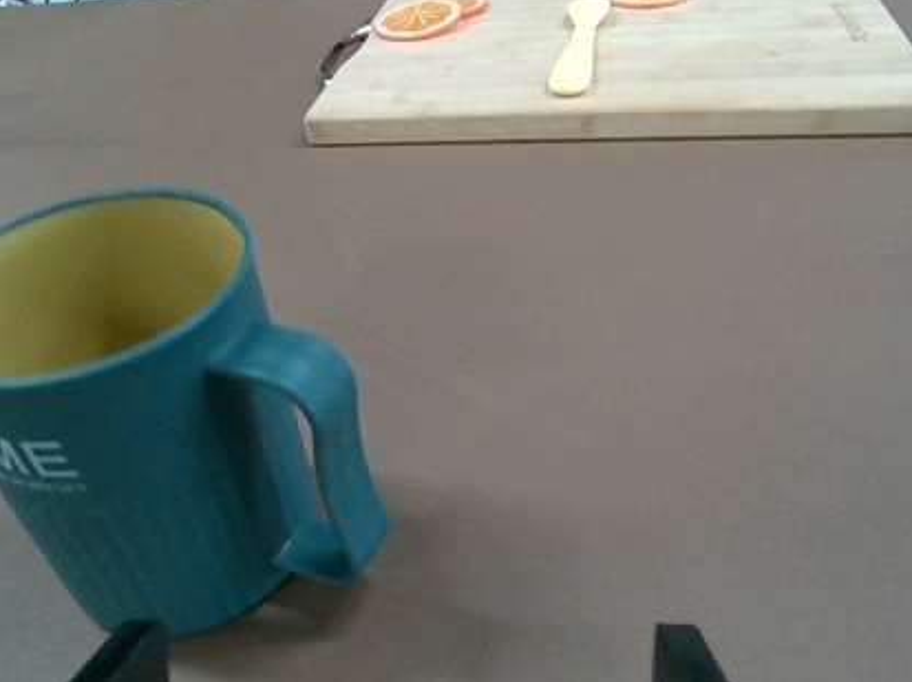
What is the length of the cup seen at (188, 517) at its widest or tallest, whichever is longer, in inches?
4.8 in
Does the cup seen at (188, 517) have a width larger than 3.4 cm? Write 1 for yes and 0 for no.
1
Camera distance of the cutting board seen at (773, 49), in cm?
48.2 cm
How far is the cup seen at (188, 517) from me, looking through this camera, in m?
0.208 m
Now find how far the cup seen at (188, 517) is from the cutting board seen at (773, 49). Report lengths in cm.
42.2 cm
